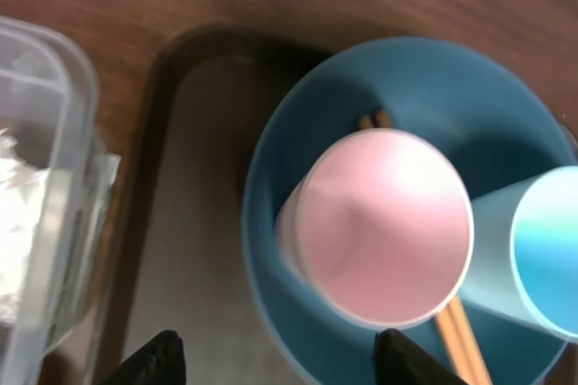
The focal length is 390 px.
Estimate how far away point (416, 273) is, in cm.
16.7
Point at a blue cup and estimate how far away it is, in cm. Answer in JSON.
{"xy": [575, 255], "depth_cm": 19.9}
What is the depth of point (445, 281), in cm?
15.6
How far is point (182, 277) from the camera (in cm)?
21.6
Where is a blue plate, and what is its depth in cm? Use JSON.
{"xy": [286, 178], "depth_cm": 21.4}
